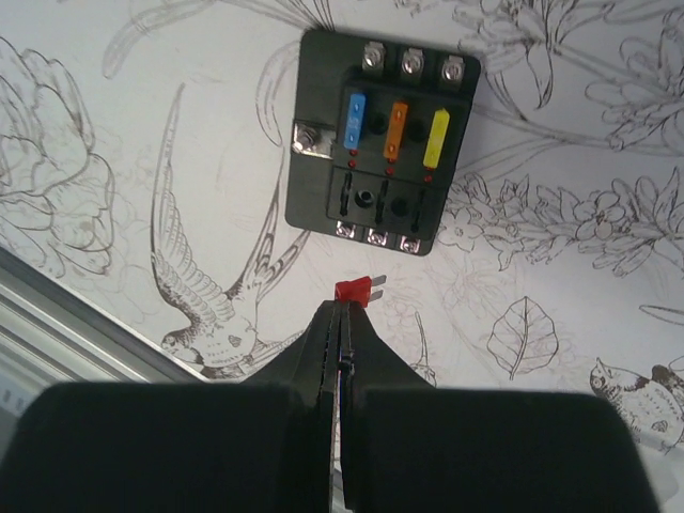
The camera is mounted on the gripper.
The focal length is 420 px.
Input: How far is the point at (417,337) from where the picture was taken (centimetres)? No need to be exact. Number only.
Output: 22
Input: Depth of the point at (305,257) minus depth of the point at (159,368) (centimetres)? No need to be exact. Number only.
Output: -6
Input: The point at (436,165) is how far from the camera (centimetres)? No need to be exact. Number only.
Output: 15
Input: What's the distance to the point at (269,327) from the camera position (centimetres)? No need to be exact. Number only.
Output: 24
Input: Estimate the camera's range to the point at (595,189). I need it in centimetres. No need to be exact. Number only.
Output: 17
